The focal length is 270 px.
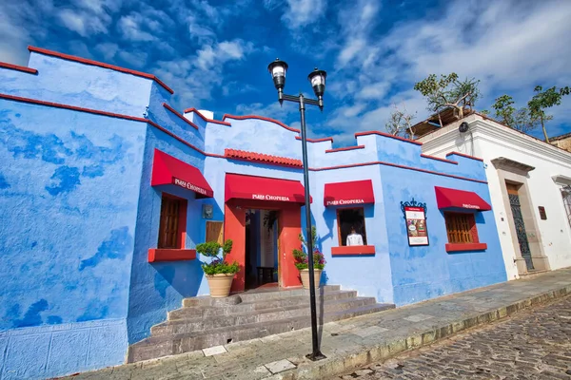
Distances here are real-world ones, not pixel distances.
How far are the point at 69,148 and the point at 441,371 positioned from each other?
22.9ft

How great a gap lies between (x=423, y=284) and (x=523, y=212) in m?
8.28

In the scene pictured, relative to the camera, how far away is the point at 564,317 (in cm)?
583

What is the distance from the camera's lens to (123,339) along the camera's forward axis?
4480 mm

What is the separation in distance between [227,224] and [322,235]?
9.72ft

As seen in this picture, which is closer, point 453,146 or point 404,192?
point 404,192

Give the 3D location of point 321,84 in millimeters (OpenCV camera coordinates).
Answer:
(670, -1993, 5062)

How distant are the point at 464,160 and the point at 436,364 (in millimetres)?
9130

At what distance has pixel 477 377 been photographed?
3.52 m

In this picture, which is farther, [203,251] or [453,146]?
[453,146]

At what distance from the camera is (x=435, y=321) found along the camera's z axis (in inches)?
224

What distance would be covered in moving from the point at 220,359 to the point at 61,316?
2579 mm

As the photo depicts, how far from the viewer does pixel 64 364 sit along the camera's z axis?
4062 mm

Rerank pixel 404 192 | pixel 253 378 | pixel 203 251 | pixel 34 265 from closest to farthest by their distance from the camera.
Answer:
pixel 253 378
pixel 34 265
pixel 203 251
pixel 404 192

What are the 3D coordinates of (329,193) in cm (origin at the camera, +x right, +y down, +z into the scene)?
(138, 10, 842)

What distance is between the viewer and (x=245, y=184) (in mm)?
7348

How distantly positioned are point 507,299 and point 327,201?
5.42 metres

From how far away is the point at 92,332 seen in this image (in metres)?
4.34

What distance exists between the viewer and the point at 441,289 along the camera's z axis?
841 centimetres

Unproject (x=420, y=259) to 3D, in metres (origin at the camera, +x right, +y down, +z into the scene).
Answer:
(4.09, 2.12, 8.18)

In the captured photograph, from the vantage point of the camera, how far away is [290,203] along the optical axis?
8.07 metres

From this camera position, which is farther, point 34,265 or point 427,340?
point 427,340

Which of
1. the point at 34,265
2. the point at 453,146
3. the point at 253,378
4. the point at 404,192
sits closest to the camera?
the point at 253,378
